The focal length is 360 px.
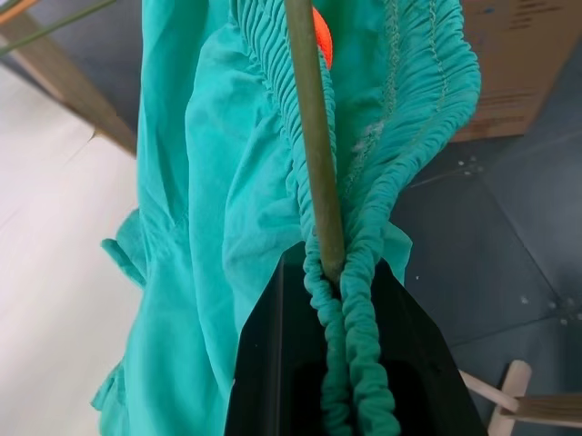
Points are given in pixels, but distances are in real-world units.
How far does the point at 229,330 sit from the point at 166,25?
12.7 centimetres

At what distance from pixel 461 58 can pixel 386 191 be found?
4.7cm

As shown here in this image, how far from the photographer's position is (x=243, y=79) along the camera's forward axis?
0.131 m

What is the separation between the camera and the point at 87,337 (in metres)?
0.302

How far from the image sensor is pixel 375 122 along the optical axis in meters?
0.099

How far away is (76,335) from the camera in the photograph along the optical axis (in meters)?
0.305

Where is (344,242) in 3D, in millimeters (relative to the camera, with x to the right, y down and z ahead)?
(10, 4, 66)

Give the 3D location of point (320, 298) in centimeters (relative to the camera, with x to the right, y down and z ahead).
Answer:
(0.6, 1.4, 6.2)

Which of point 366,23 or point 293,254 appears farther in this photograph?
point 366,23

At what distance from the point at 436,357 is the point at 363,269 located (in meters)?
0.018

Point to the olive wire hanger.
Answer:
[313, 137]

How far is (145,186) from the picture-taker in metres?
0.189

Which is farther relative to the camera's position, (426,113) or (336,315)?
(426,113)

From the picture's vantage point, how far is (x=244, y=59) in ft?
0.434

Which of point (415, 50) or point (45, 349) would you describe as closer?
point (415, 50)

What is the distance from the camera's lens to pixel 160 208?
190 millimetres

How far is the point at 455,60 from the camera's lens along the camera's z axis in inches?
3.57

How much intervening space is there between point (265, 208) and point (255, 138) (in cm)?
2.7
